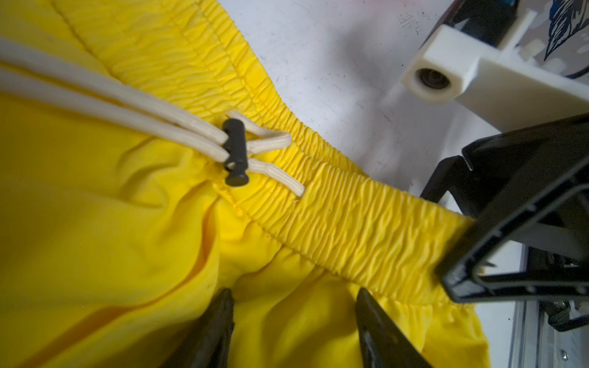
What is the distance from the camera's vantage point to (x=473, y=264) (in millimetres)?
86

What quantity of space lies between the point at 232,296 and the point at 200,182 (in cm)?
5.0

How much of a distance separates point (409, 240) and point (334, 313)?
4.8cm

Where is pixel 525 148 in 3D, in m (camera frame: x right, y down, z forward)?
(0.126, -0.015, 0.112)

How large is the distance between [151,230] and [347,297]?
8.9cm

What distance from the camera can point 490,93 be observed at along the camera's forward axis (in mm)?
115

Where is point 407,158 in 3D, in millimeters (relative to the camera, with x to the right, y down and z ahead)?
(103, -18, 186)

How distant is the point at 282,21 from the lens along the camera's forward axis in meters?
0.152

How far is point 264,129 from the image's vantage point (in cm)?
11.0

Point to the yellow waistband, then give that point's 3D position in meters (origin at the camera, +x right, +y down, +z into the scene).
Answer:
[398,229], at (0.051, 0.023, 0.101)

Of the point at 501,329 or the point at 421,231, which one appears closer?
the point at 421,231

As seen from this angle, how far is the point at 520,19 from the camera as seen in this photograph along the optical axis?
10.0 cm

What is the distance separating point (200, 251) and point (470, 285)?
11.5 cm

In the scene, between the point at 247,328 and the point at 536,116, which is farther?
the point at 536,116

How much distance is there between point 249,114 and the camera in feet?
0.365

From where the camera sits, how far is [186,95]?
96 millimetres

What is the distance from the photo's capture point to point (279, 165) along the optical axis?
0.110 metres

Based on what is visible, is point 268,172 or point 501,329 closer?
point 268,172
